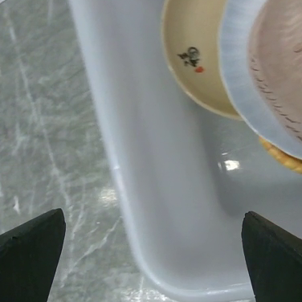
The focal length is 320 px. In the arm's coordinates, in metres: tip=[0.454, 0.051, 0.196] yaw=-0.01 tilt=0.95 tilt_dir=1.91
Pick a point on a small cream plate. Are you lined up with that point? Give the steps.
Small cream plate: pixel (192, 44)
Where the gripper would land if it went straight down: (237, 196)
Offset right in the image ≈ -0.029 m
Offset up in the image ≈ 0.138 m
Image right, in the arm's axes = (cos(yaw), sin(yaw)) = (cos(-0.01), sin(-0.01)) = (1.000, -0.010)
Image up, in the arm's axes = (-sin(yaw), cos(yaw)) = (0.010, 1.000)
Move = offset right * image right + offset up * image up = -0.029 * (1.000, -0.010) + 0.138 * (0.010, 1.000) = (-0.028, 0.138) m
Goal = tip + move = (0.454, 0.051) + (-0.028, 0.138) = (0.426, 0.189) m
Length of the move = sqrt((-0.028)^2 + 0.138^2) = 0.141 m
Lined up (within 0.02 m)? 0.141 >= 0.02, so no
